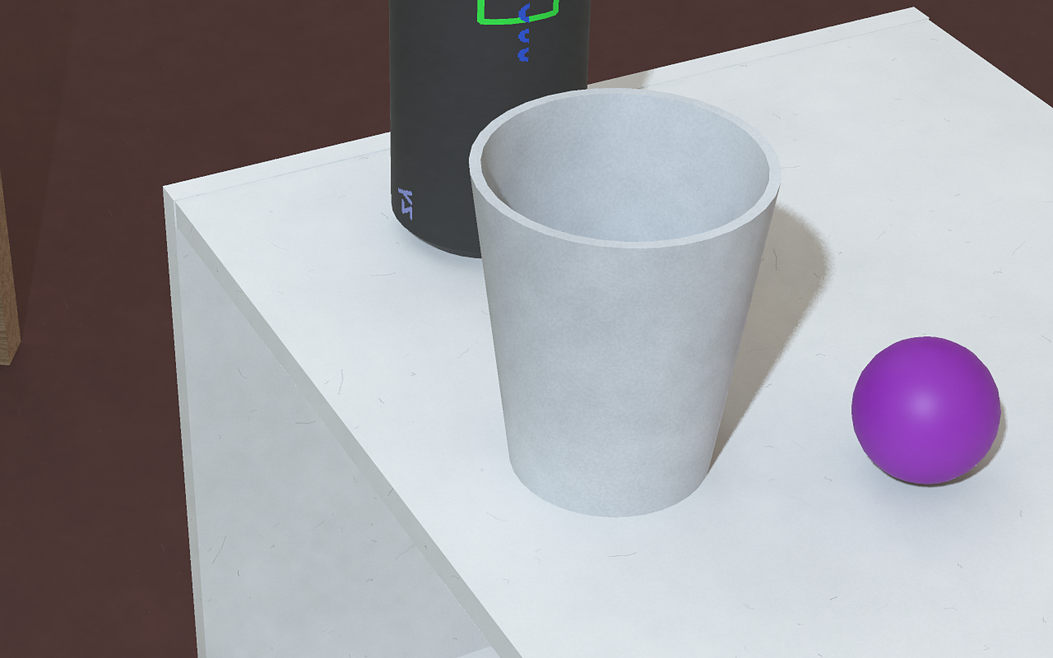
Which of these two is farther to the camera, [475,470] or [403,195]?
[403,195]

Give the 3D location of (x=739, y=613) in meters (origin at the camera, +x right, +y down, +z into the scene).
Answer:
(0.054, 0.072, 0.603)

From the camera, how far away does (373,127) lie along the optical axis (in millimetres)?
3591

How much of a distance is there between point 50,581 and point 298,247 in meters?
2.065

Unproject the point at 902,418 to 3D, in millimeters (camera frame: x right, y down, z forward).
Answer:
(99, 23, 625)

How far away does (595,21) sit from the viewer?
389.2 centimetres

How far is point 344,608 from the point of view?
89.1cm

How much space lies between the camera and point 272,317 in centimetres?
70.7

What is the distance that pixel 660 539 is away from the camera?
626mm

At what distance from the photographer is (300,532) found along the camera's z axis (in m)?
0.860

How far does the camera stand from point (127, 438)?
2946 mm

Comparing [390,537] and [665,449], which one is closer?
[665,449]

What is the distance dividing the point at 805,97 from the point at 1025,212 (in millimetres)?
97

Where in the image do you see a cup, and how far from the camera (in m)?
[619, 312], 0.585 m

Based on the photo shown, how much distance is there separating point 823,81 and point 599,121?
8.55 inches

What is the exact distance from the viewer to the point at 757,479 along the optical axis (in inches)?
25.53

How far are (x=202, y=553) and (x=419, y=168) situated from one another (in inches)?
7.72
